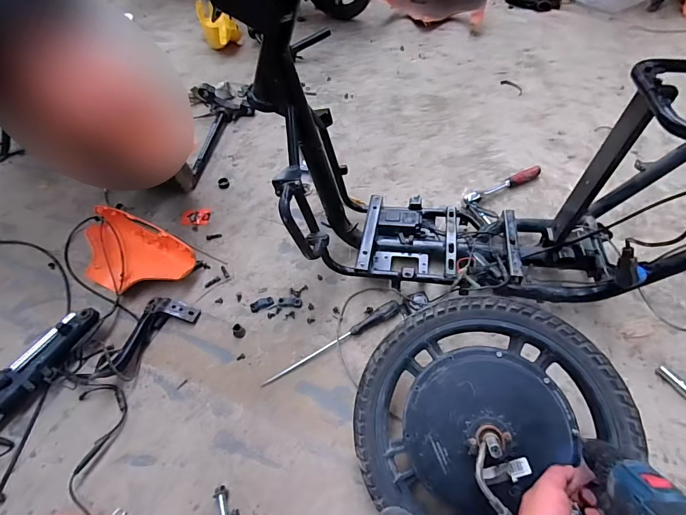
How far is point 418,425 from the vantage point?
54.9 cm

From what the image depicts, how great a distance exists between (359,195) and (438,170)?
23.5 centimetres

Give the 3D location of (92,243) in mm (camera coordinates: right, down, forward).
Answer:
(-583, -32, 887)

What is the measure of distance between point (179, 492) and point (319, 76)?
51.01 inches

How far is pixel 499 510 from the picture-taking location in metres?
0.47

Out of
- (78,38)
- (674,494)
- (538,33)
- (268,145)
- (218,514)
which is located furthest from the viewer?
(538,33)

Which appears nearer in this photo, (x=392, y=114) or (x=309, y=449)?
(x=309, y=449)

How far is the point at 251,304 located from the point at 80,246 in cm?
47.3

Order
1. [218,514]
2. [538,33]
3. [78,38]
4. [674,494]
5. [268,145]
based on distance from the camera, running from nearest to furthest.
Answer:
[674,494], [218,514], [78,38], [268,145], [538,33]

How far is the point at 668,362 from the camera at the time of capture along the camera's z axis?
0.69 m

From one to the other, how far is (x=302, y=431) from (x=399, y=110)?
999 millimetres

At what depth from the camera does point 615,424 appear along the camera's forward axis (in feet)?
1.60

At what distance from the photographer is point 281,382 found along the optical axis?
71.1 cm

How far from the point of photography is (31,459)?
633 millimetres

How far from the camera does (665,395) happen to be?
66.5 cm

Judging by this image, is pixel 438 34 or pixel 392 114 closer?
pixel 392 114

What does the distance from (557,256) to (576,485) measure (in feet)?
1.39

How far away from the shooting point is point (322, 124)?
0.77 meters

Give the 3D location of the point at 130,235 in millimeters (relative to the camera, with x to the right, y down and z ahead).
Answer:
(-511, -53, 913)

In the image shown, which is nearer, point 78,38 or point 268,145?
point 78,38

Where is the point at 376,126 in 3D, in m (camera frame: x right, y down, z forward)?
(0.104, -0.409, 1.192)

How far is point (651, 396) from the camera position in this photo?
66.8 cm

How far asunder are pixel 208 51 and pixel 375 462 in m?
1.55
